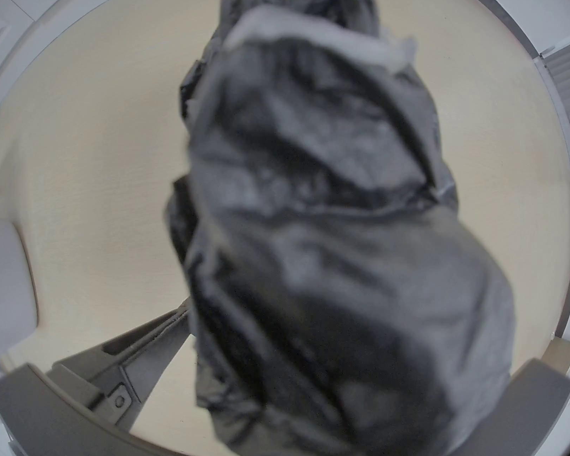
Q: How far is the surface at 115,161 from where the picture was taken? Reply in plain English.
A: The distance from the camera to the surface at 115,161 is 112 mm.
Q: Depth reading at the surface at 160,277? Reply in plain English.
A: The photo places the surface at 160,277 at a depth of 120 mm.
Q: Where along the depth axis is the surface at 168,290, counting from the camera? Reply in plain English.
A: The camera is separated from the surface at 168,290 by 121 mm.
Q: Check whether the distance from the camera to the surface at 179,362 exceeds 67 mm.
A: Yes.
